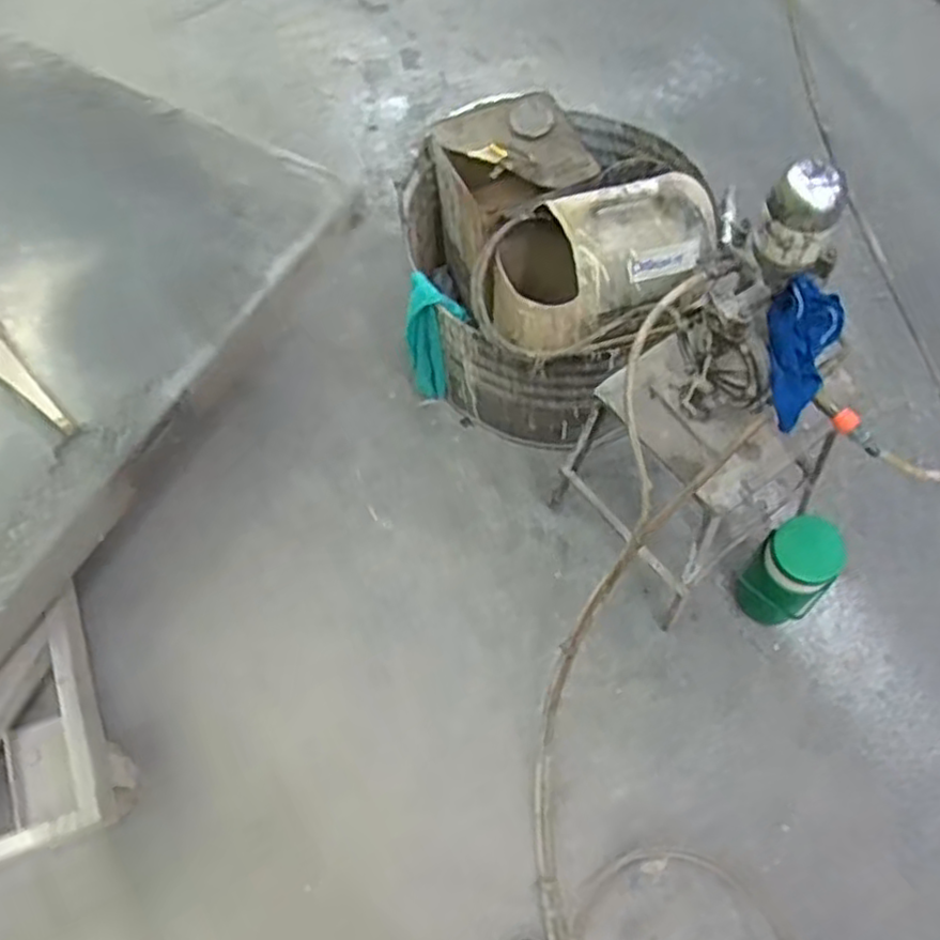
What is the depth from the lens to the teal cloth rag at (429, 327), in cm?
139.9
